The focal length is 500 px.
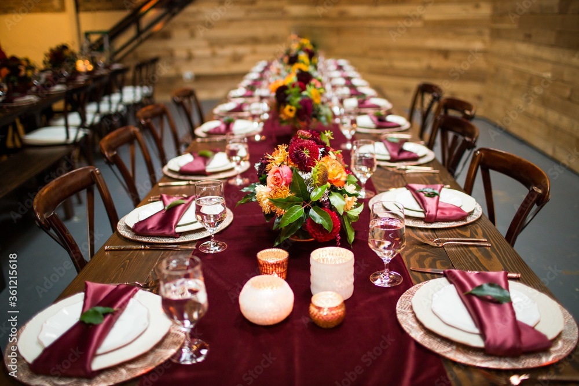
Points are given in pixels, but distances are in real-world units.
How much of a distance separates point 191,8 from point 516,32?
493 cm

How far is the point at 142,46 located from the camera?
8.06 meters

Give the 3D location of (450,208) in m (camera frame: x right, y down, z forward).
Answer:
(0.51, 0.05, 1.58)

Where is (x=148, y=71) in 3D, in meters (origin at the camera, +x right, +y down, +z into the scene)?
(-1.92, -1.65, 6.78)

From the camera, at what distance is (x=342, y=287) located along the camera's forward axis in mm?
1133

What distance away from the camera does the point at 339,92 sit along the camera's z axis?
3.39m

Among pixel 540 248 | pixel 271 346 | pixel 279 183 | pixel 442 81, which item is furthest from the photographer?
pixel 442 81

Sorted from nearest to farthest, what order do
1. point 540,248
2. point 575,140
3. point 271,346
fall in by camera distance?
point 271,346 < point 540,248 < point 575,140

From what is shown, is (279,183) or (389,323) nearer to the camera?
(389,323)

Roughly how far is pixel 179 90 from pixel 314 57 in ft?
3.93

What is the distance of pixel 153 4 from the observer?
7.71m

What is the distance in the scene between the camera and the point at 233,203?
180cm

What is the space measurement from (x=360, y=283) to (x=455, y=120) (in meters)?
1.55

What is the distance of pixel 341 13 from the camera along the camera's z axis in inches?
301

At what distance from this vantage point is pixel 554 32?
463 centimetres

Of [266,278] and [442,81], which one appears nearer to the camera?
[266,278]

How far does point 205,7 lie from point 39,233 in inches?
221

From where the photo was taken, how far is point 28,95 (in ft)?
13.8

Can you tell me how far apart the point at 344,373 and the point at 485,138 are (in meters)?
5.22

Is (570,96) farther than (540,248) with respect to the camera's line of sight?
Yes

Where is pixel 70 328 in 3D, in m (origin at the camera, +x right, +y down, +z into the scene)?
(-0.44, 0.27, 0.99)

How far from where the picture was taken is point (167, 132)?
20.9 ft

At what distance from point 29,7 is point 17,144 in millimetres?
3009
